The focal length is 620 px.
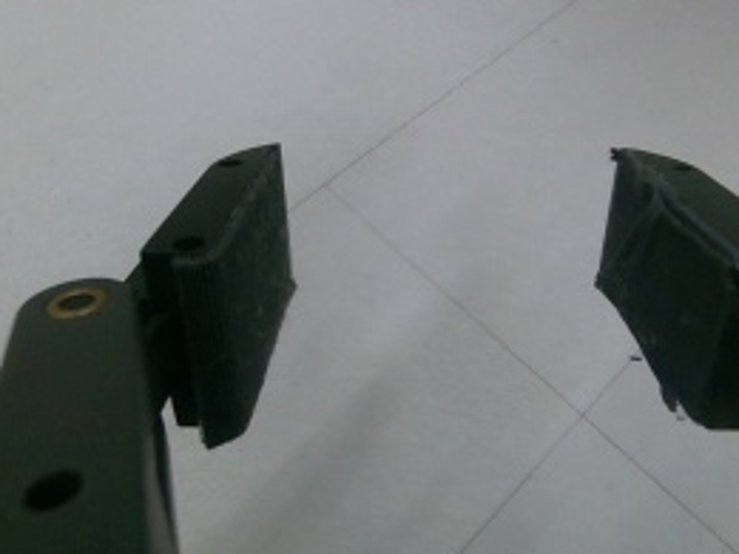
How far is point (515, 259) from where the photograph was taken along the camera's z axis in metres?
0.163

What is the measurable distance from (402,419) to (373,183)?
6.9 centimetres

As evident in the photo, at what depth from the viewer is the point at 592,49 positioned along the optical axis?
197mm

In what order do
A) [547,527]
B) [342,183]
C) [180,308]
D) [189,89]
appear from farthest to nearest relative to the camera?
[189,89] → [342,183] → [547,527] → [180,308]

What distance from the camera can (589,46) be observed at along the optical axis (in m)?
0.198

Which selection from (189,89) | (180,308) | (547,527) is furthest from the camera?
(189,89)

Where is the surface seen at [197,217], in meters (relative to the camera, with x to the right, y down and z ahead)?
(-0.023, -0.008, 0.086)

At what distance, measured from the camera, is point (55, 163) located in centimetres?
18.8

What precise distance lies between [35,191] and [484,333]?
0.134 m

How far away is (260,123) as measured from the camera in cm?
19.1

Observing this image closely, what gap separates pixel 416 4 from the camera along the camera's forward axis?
8.36 inches

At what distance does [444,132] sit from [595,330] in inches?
2.93

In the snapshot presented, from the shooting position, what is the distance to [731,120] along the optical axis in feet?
0.590

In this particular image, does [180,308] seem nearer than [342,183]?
Yes

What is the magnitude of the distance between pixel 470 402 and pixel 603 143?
0.089 m

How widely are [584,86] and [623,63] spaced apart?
0.057ft

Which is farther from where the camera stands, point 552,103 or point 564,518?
point 552,103

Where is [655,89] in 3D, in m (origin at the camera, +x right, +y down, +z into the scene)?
(0.091, -0.060, 0.188)

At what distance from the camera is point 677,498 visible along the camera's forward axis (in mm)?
133

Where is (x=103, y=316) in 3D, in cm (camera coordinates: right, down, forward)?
(-3.2, 0.5, 7.6)

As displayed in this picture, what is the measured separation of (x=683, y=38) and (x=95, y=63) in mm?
197

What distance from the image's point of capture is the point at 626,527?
13.1 cm
